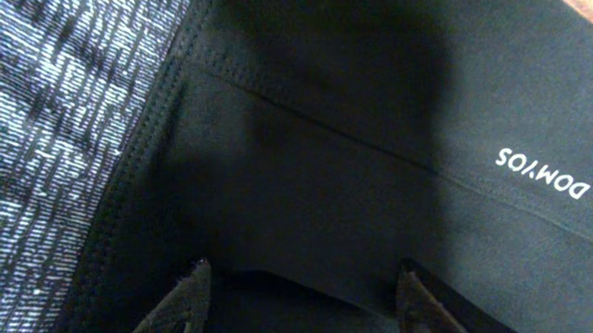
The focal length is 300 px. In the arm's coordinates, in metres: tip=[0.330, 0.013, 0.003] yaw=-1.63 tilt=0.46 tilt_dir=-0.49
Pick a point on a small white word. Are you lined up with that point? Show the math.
Small white word: pixel (565, 183)
Going straight down, the gripper lands at: (291, 264)
Error right in the picture ≈ 0.117 m
Error up in the picture ≈ 0.027 m
Picture right, in the arm's axes = (cos(yaw), sin(yaw)) = (cos(-1.63), sin(-1.63)) = (-0.059, -0.998)
Picture up, in the arm's axes = (-sin(yaw), cos(yaw)) = (0.998, -0.059)
Move = error right · picture right + error up · picture up = 0.117 · (-0.059, -0.998) + 0.027 · (0.998, -0.059) = (0.020, -0.118) m
Goal = tip + move = (0.330, 0.013) + (0.020, -0.118) = (0.350, -0.105) m
Length of the move = √(0.020² + (-0.118)²) = 0.120 m
Lined up (within 0.02 m)? 0.120 ≥ 0.02, so no
